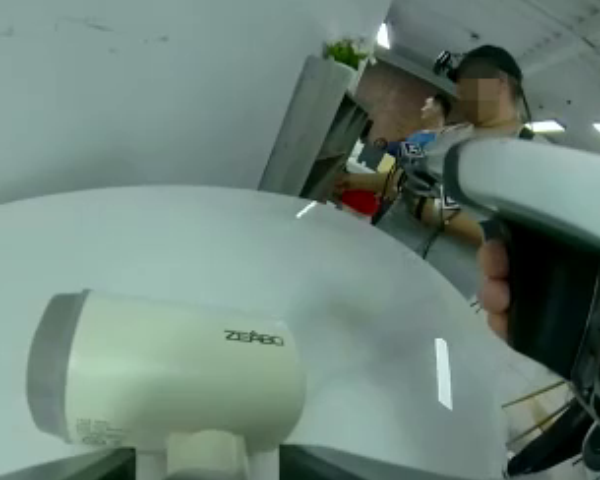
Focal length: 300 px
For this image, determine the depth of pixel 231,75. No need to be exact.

~52 centimetres

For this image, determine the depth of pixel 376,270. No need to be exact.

~45 centimetres

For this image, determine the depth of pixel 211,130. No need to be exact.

~54 centimetres

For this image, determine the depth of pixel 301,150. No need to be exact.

~89 centimetres

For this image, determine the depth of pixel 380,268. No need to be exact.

~47 centimetres

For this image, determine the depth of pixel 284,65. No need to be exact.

~70 centimetres

